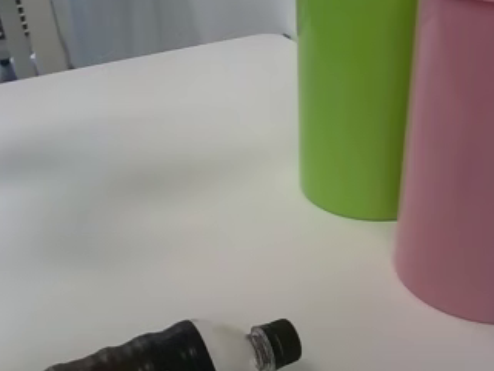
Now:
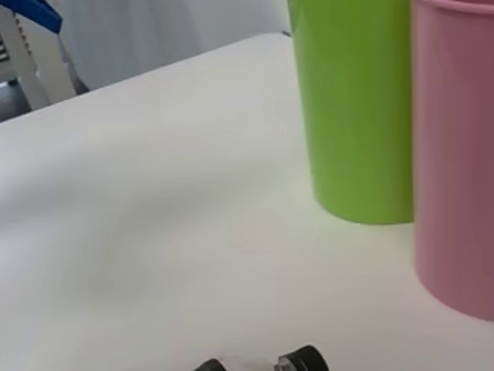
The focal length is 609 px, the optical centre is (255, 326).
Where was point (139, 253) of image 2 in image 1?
[118, 222]
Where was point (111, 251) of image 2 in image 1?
[90, 218]
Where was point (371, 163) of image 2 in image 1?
[361, 157]
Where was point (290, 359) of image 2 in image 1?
[263, 330]
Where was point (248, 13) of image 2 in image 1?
[251, 12]
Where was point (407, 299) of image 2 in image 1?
[383, 291]
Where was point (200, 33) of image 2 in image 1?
[201, 29]
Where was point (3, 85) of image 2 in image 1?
out of view
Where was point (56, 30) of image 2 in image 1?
out of view
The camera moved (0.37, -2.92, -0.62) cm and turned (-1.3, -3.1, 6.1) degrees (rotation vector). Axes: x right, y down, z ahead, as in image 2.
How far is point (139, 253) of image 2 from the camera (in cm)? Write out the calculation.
In image 1: (118, 222)
Lens distortion: small
Corrected for the turn = (118, 222) rotated by (1.3, 3.1, -6.1) degrees = (141, 222)
Parallax in y = 222 - 253 = -31 px
Pixels from centre = 222 - 326 = -104 px
Depth = (focal length · move down - pixels from centre · move ahead) / parallax = (609 · (-2.92) - (-104) · (-0.62)) / (-31) = (-1778.28 - 64.48) / (-31) = -1842.76 / (-31) = 59.4 cm
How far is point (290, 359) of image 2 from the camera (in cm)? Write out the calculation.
In image 1: (263, 330)
Lens distortion: small
Corrected for the turn = (263, 330) rotated by (1.3, 3.1, -6.1) degrees = (296, 314)
Parallax in y = 314 - 359 = -45 px
Pixels from centre = 314 - 326 = -12 px
Depth = (focal length · move down - pixels from centre · move ahead) / parallax = (609 · (-2.92) - (-12) · (-0.62)) / (-45) = (-1778.28 - 7.44) / (-45) = -1785.72 / (-45) = 39.7 cm
